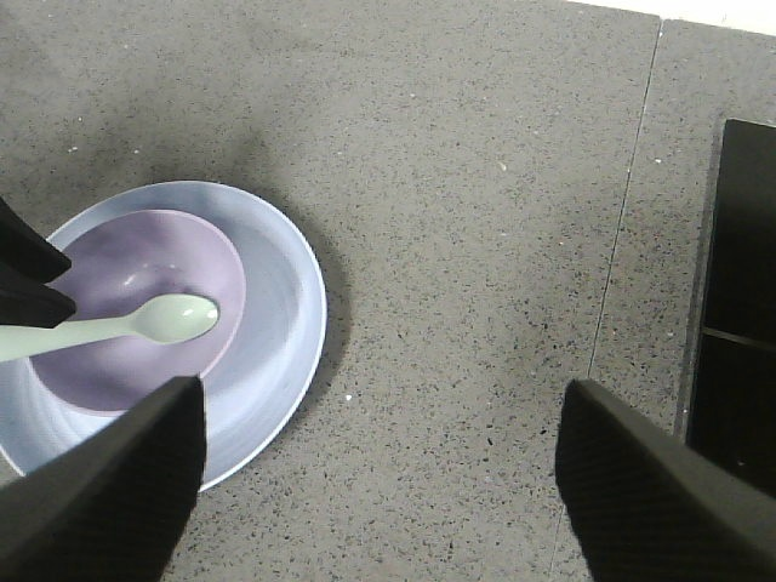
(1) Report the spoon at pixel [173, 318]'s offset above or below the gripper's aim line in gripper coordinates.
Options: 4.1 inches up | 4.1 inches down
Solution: 4.1 inches down
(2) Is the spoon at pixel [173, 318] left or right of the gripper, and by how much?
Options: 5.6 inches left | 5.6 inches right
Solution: 5.6 inches left
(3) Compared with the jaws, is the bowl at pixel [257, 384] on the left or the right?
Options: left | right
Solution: left
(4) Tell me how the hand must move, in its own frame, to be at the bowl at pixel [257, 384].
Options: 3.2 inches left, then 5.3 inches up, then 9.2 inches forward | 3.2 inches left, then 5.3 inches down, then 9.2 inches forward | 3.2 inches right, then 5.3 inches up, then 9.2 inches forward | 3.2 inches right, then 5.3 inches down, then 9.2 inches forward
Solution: 3.2 inches left, then 5.3 inches down, then 9.2 inches forward
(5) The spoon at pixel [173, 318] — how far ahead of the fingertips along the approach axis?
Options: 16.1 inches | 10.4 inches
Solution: 10.4 inches
